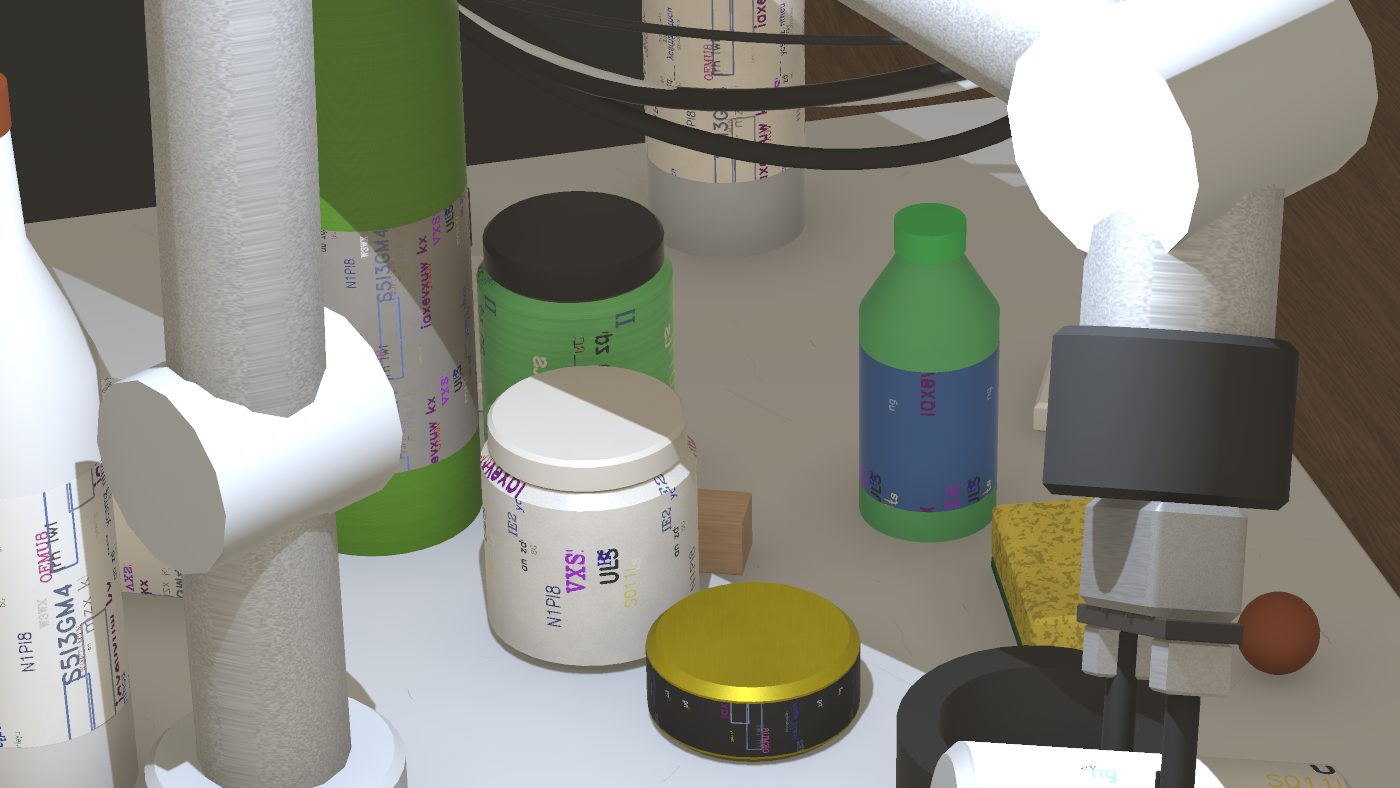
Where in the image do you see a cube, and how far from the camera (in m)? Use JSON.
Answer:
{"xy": [724, 530], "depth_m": 1.865}

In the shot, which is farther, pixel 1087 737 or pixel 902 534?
pixel 902 534

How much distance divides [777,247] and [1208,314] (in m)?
0.818

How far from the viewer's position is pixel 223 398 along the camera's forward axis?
1.594 meters

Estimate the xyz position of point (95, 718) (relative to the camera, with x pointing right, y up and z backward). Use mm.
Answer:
(-231, -124, -1710)

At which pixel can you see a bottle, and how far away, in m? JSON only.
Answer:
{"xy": [928, 385], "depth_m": 1.857}

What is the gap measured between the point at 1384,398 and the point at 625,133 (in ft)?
2.033

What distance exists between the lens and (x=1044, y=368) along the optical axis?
79.66 inches

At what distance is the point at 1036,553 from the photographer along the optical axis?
182.8 cm

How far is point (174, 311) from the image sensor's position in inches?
62.49

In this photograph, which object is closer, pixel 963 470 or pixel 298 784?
pixel 298 784

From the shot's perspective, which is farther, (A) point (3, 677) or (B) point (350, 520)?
(B) point (350, 520)

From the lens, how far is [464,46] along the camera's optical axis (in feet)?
10.126

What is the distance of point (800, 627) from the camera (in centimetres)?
177.5

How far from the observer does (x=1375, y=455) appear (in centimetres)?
326.1

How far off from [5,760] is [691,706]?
0.870 feet

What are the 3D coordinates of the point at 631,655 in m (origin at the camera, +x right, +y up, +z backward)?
(-0.028, -0.106, -1.808)

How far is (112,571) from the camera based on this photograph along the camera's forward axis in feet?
5.572

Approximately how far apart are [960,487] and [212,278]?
43.0 centimetres
